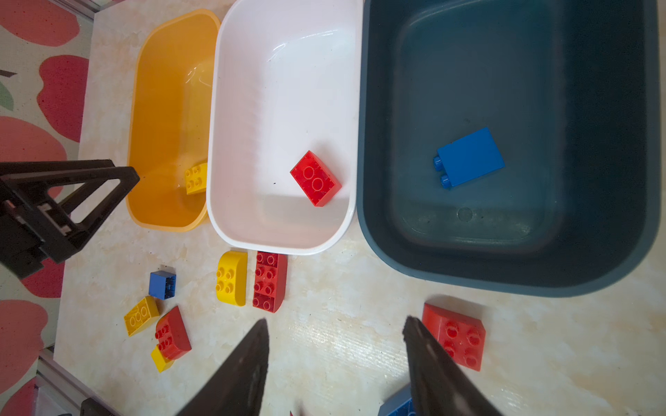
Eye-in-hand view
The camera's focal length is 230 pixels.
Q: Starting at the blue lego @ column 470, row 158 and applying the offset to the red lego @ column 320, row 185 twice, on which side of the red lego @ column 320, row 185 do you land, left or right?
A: Left.
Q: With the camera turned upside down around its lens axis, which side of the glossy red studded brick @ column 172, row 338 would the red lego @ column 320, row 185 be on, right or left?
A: Left.
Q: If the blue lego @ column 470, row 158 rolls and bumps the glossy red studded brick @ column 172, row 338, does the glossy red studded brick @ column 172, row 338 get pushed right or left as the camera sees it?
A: Left.
